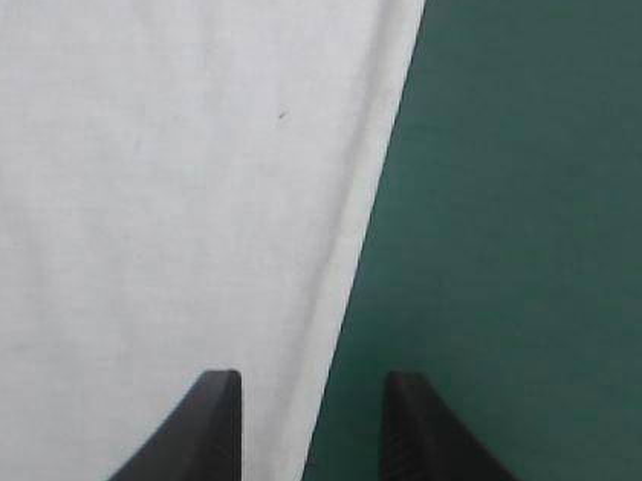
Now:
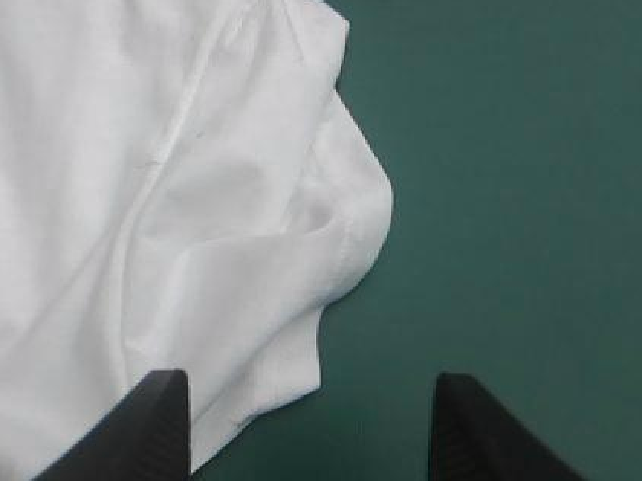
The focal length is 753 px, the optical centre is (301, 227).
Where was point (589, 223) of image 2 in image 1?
out of view
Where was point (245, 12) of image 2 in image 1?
out of view
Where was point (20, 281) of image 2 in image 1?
[243, 52]
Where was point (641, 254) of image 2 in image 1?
out of view
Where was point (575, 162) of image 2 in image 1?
out of view
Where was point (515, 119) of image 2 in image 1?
out of view
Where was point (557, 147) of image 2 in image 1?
out of view
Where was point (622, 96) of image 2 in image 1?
out of view
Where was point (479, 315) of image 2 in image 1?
out of view
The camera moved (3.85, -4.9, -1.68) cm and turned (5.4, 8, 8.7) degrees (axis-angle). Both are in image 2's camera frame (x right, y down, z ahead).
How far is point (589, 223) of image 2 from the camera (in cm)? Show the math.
Same point in image 1: out of view, so can't triangulate
Estimated depth ≈ 30.1 cm
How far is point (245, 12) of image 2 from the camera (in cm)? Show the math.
Same point in image 1: out of view, so can't triangulate
Estimated depth ≈ 30.2 cm
